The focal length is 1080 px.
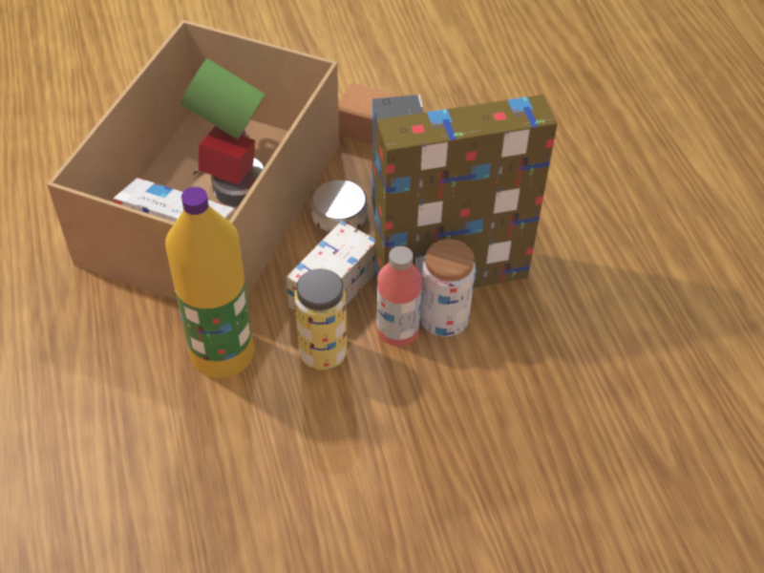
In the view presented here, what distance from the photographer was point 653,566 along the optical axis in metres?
1.293

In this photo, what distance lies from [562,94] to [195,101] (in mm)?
636

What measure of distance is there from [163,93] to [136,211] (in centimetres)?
32.3

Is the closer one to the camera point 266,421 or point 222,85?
point 266,421

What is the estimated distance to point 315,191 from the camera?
162.3cm

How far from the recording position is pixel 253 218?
4.818ft

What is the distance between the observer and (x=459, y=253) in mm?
1416

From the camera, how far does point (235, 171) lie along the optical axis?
1598mm

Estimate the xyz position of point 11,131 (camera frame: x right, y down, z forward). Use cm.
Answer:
(-60.1, -25.2, 174.4)

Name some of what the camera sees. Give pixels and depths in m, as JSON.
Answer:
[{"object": "block", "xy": [226, 156], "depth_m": 1.585}, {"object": "can", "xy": [339, 204], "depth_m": 1.606}]

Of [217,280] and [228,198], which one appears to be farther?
[228,198]

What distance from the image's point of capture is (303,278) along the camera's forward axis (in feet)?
4.501

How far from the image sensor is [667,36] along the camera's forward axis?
6.294ft

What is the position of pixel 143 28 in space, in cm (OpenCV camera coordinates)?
(-42.4, -46.0, 191.3)

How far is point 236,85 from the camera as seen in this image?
5.114ft

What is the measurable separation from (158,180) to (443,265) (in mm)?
527

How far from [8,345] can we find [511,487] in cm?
71.1
